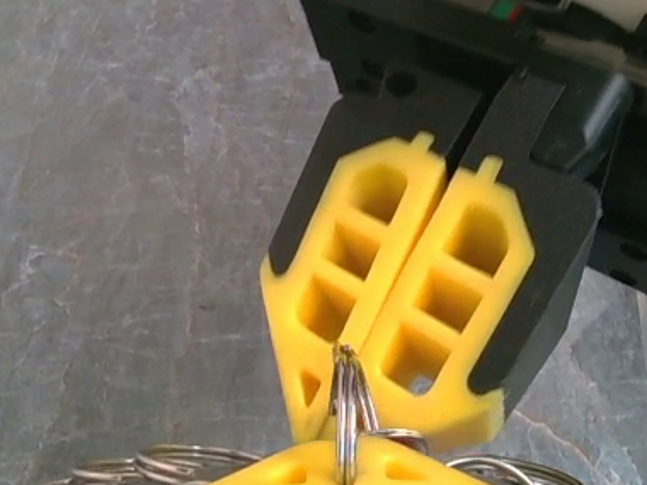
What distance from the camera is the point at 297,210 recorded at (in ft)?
0.428

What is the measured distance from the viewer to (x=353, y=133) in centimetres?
12.9

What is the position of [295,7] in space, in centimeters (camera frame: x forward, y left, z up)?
(56.0, 2.4, 19.8)

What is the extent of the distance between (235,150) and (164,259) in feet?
0.323

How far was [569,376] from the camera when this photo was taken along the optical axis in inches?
13.25

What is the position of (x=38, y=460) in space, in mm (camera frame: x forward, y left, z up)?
(295, 124, -95)

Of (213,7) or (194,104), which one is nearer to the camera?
(194,104)

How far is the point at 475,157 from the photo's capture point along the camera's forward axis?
0.386 ft

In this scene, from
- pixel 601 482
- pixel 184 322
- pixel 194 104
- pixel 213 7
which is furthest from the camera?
pixel 213 7

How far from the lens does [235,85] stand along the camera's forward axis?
483 millimetres

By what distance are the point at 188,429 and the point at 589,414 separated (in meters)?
0.191

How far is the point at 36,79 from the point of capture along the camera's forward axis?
0.477 m

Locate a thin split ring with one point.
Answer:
(344,402)

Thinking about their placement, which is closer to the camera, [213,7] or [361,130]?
[361,130]

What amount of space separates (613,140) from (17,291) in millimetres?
318

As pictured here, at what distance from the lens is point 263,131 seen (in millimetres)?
451

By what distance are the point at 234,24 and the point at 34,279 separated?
27.8 centimetres

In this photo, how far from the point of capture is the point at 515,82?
11.8cm
